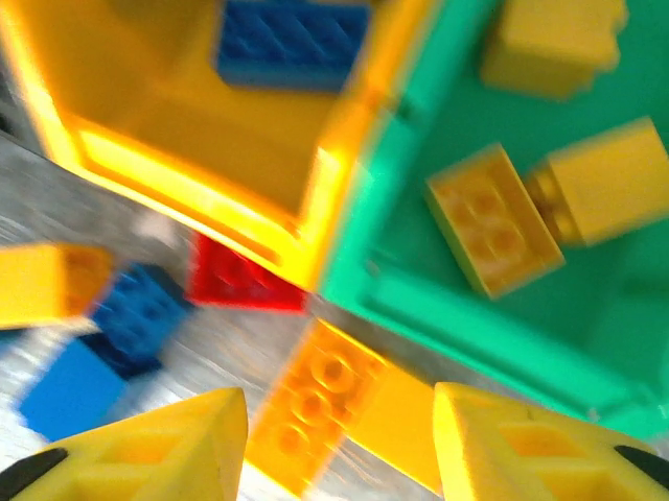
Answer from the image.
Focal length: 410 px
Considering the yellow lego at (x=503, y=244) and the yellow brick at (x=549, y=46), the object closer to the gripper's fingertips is the yellow lego.
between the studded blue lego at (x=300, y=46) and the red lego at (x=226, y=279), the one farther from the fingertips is the studded blue lego.
